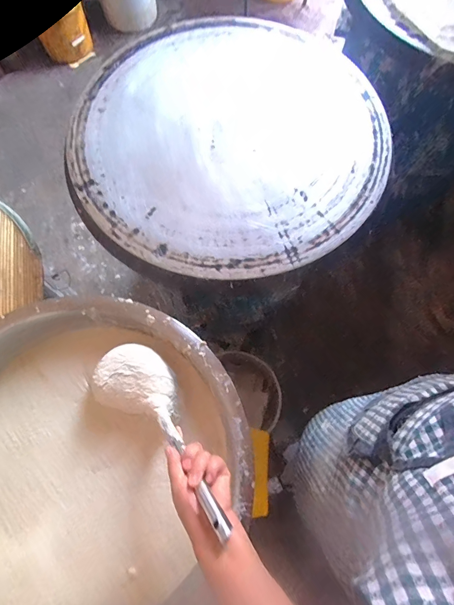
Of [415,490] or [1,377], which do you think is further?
[1,377]

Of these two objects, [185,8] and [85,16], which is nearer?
[85,16]

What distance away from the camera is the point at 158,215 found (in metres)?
0.616

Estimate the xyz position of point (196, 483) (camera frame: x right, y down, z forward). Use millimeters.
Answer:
(-39, 229, 431)

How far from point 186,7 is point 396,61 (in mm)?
1579

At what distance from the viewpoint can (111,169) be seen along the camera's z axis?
64.3 centimetres

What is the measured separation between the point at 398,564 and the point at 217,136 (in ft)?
2.186

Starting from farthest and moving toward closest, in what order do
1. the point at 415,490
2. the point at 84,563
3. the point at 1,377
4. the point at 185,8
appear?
the point at 185,8
the point at 1,377
the point at 84,563
the point at 415,490

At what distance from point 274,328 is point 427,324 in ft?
1.954

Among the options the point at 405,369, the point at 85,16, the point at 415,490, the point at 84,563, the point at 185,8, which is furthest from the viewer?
the point at 185,8

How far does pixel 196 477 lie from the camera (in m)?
0.435

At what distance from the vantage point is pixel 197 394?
62.1 centimetres

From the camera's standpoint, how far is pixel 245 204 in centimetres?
61.6

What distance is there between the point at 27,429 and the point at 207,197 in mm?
525

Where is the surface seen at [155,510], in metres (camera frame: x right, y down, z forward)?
(-0.119, 0.350, 0.573)

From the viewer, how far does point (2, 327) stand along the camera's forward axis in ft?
1.898

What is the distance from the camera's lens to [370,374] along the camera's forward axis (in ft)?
4.422

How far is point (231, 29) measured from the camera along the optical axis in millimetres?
768

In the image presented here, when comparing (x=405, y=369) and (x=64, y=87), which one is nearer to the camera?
(x=405, y=369)

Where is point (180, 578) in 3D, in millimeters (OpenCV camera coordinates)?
(-73, 437, 539)

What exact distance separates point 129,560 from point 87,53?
2093mm

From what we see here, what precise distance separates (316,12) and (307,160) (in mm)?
1936

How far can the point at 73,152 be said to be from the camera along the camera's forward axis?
2.180ft
